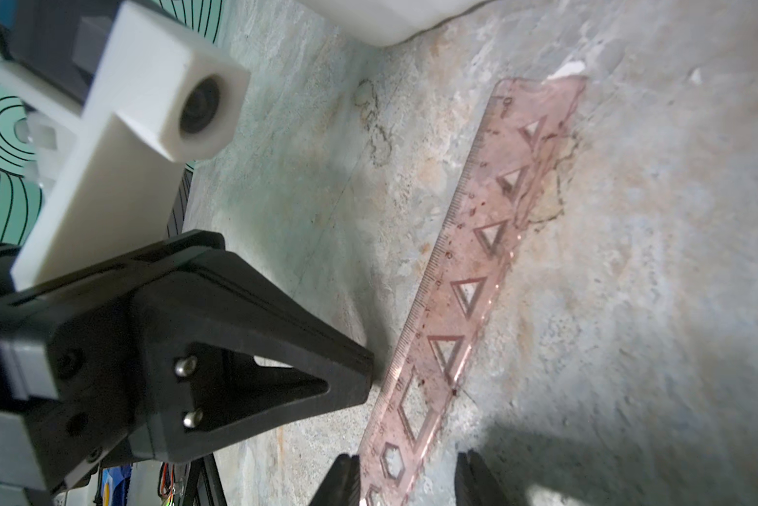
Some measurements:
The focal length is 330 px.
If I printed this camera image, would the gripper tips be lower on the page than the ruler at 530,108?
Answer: yes
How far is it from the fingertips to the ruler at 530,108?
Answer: 0.104 m
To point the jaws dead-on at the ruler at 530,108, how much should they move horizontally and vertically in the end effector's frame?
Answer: right 0.037 m, then up 0.087 m
